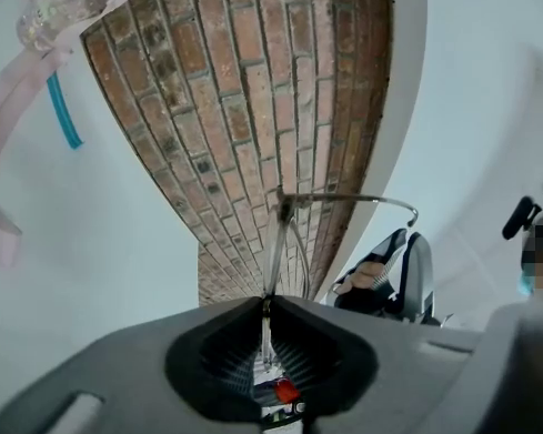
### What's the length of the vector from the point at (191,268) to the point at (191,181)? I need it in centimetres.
29.4

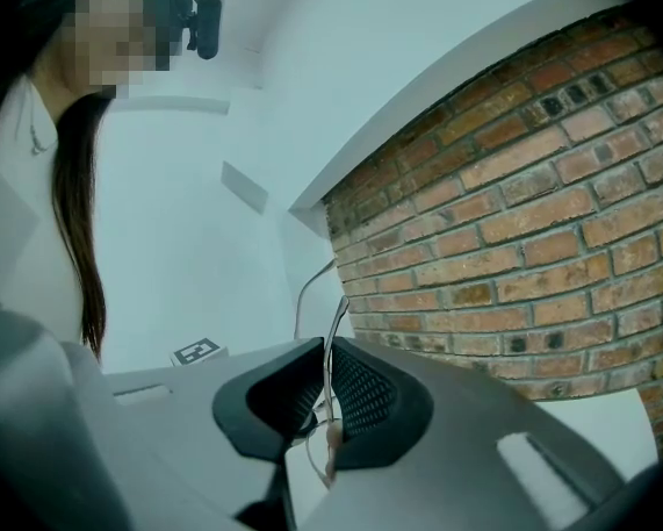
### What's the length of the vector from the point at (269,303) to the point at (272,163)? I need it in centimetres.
53.2

